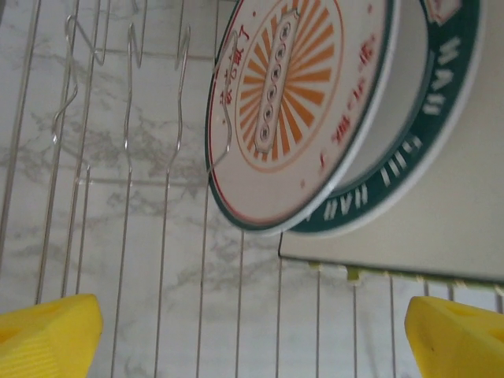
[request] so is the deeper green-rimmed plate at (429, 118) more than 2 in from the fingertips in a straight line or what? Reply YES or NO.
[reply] YES
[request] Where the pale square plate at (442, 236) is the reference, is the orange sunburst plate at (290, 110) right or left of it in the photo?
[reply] left
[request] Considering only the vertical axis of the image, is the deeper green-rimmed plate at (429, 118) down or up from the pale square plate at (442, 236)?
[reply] up
